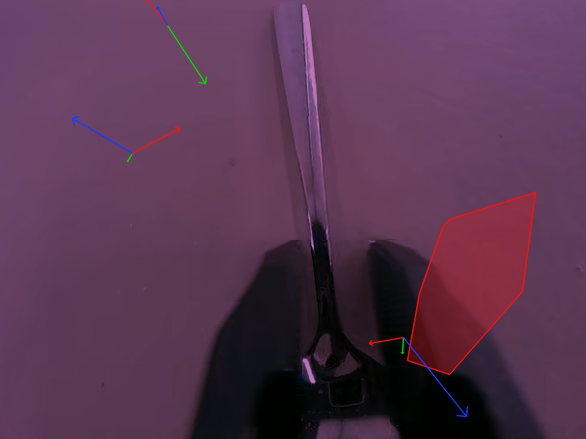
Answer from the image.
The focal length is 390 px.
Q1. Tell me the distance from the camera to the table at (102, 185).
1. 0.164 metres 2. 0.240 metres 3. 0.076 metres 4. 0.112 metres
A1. 4

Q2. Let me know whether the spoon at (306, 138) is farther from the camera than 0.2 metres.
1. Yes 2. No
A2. 2

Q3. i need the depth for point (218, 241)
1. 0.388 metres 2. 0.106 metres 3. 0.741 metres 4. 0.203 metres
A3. 2

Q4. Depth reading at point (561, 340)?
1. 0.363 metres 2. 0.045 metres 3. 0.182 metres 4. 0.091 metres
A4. 4

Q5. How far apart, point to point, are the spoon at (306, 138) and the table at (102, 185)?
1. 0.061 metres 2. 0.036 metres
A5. 1

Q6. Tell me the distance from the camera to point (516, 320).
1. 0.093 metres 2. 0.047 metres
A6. 1

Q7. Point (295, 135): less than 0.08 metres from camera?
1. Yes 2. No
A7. 2

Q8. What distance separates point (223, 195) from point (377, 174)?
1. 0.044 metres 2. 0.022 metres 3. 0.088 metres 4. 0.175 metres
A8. 1

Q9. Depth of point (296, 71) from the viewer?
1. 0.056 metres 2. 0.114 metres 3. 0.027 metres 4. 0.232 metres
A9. 2

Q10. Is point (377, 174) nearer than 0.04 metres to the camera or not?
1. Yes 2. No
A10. 2

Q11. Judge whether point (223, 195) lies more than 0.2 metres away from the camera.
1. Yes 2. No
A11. 2

